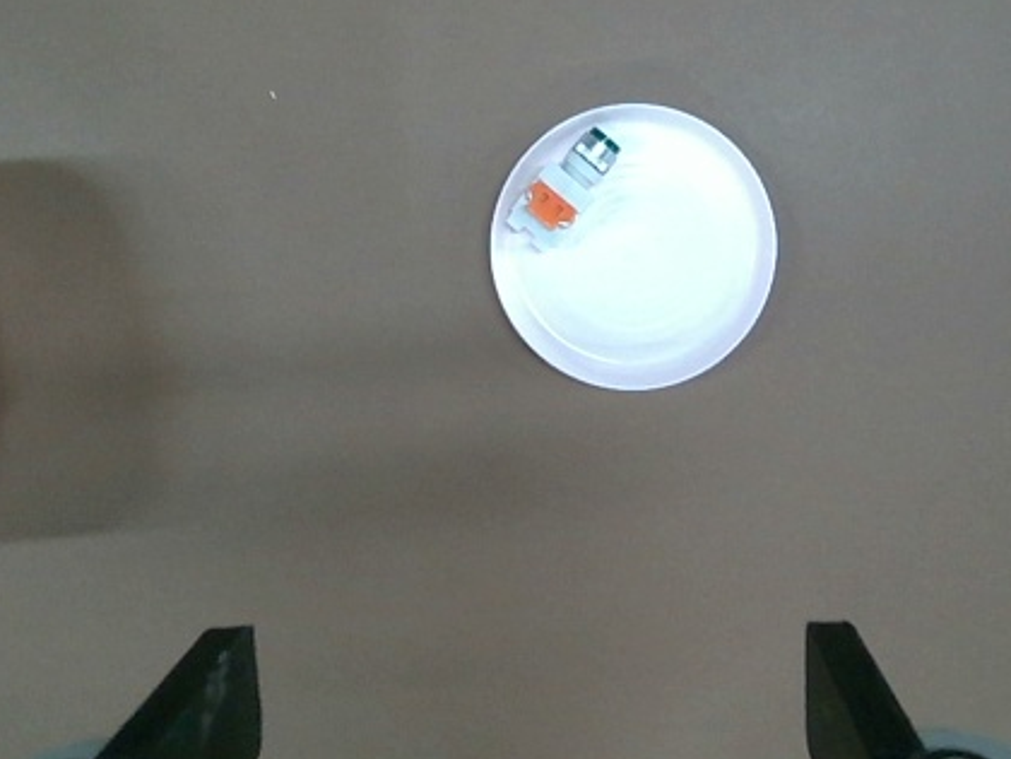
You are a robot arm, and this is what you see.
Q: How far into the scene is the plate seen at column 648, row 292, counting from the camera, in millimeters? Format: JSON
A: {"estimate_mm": 618}
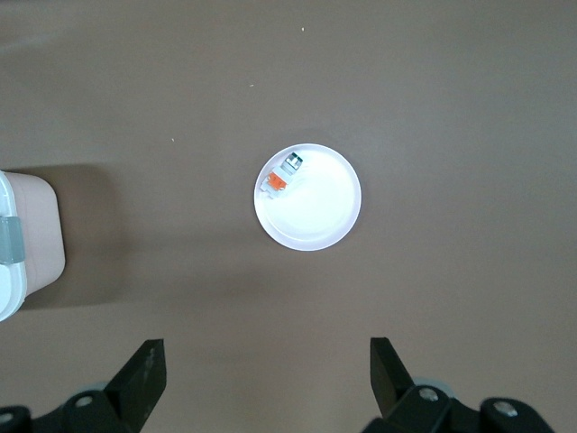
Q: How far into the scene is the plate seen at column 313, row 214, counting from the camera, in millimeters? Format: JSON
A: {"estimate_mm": 618}
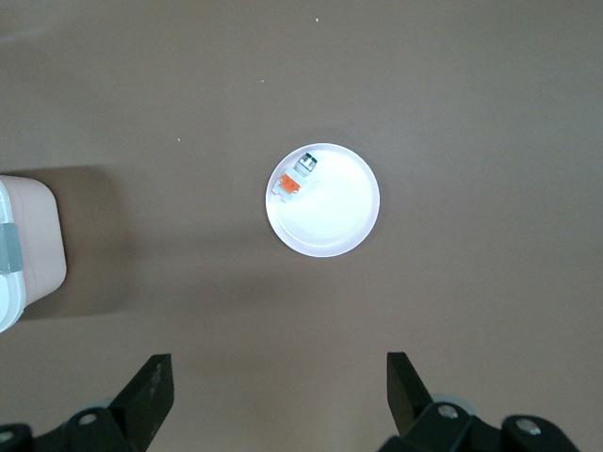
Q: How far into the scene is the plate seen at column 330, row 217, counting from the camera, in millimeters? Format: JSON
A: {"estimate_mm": 607}
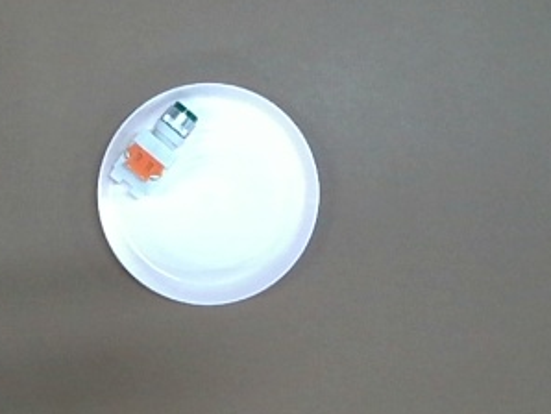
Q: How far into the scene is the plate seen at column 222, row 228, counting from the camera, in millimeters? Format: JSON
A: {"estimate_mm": 613}
